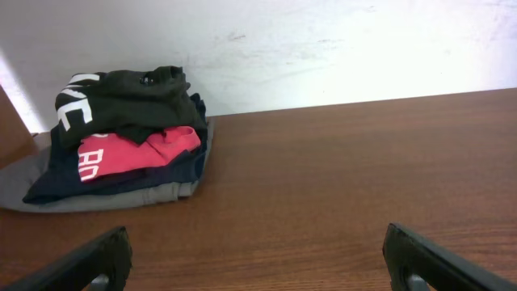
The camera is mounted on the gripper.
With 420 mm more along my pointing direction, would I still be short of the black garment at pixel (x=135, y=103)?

No.

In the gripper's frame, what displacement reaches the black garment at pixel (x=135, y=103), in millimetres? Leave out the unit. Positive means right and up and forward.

(-180, -40, 297)

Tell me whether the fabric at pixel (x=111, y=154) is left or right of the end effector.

left

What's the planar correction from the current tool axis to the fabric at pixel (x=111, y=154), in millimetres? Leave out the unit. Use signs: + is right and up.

(-202, -96)

